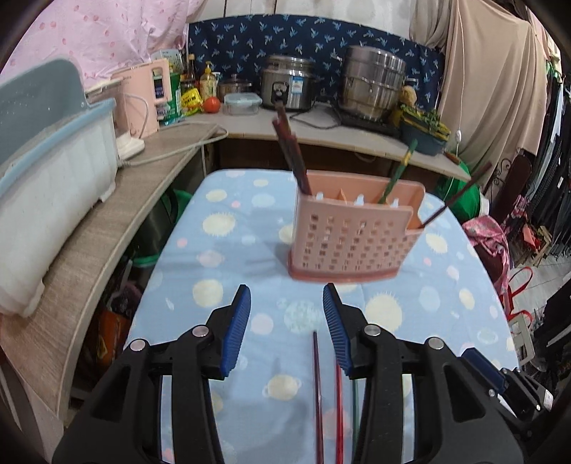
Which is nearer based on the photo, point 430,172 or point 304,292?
point 304,292

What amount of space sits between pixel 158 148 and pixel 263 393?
22.85 inches

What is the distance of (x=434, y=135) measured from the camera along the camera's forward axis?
0.657 meters

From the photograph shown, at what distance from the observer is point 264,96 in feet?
2.721

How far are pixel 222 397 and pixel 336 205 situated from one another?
25.5 centimetres

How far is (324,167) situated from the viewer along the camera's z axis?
0.826 metres

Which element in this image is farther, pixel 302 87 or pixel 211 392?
pixel 302 87

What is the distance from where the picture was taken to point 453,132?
87.5cm

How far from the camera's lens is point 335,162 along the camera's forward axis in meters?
0.805

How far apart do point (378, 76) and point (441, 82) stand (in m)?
0.581

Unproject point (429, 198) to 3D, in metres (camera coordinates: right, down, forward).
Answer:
(0.423, -0.098, 0.543)

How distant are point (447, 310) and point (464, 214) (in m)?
0.890

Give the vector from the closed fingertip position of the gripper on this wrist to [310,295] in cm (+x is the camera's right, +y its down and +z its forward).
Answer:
(3.5, 5.7, 17.4)

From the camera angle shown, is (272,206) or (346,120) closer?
(272,206)

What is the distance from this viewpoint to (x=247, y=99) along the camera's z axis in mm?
763

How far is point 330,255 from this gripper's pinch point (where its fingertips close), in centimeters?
16.3

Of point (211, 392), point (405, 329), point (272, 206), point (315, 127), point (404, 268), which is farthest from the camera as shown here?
point (315, 127)

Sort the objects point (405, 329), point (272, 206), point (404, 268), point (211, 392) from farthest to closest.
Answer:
point (272, 206) > point (404, 268) > point (405, 329) > point (211, 392)

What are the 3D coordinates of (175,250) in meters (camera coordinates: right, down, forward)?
(-0.189, 0.031, 0.341)

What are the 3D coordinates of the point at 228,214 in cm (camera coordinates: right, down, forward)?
(-11.1, -3.3, 41.6)

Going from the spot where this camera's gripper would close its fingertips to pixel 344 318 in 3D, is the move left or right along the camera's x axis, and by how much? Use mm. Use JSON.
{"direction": "right", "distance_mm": 25}

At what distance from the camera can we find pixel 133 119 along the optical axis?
1.562 ft

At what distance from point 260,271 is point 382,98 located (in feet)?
2.733

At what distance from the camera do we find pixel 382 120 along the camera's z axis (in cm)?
80.5

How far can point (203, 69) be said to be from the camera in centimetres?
93.1

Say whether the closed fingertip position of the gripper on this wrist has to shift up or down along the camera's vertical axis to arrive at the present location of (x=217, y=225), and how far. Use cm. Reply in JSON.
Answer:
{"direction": "up", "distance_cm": 4.6}

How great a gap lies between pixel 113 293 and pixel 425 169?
1.221m
